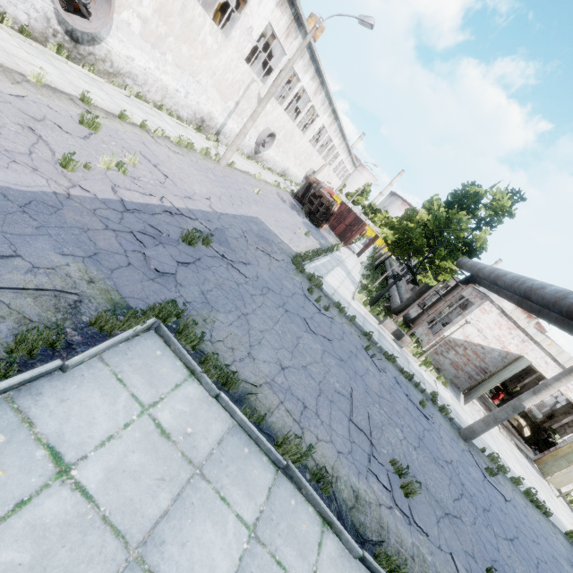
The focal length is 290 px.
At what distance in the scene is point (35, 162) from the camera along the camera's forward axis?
577cm

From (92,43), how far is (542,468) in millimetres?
31035

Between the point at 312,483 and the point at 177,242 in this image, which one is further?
the point at 177,242

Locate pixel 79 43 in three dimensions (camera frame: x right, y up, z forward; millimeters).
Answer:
(-8546, 10022, 11812)

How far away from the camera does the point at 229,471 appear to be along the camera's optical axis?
12.7 feet

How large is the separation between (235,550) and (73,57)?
57.4 ft

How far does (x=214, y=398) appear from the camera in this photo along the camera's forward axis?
458 cm

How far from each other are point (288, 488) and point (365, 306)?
13.1 meters

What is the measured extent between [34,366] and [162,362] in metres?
1.53

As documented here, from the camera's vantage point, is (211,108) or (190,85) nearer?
(190,85)

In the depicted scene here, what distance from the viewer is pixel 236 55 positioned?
1800 centimetres

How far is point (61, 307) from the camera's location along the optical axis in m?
3.93

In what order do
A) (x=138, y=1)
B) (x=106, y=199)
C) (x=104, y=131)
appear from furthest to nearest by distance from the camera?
(x=138, y=1), (x=104, y=131), (x=106, y=199)

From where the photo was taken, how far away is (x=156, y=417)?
3.73m

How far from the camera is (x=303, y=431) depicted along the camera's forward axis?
545 cm

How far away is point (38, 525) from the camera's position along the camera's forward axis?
240 centimetres

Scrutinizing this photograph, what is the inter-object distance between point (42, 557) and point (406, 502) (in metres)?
6.21

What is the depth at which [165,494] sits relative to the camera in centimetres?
318

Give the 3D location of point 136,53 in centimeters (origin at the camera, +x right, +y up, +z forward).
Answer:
(-716, 1114, 1368)

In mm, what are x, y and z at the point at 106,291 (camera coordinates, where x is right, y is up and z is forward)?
(-2920, -80, 4660)

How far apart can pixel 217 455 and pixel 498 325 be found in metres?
18.0

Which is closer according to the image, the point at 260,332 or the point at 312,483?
the point at 312,483

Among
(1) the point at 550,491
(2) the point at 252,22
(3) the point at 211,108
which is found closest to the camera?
(1) the point at 550,491
